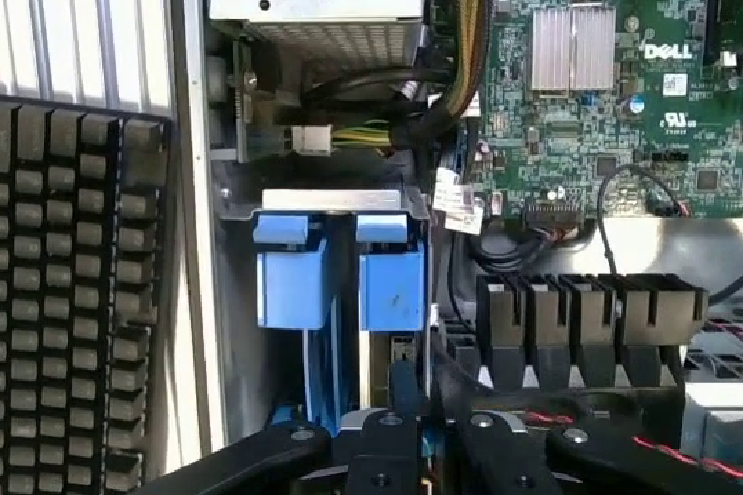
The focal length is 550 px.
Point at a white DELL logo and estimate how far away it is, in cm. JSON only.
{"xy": [667, 51], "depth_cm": 29.7}
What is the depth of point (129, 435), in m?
0.327
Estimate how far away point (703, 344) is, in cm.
28.5
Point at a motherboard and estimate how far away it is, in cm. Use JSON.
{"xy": [627, 55], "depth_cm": 29.8}
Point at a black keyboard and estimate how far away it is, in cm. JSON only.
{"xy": [57, 237], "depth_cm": 30.8}
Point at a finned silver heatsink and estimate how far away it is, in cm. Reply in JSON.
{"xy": [572, 37], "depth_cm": 29.1}
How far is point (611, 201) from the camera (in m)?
0.311
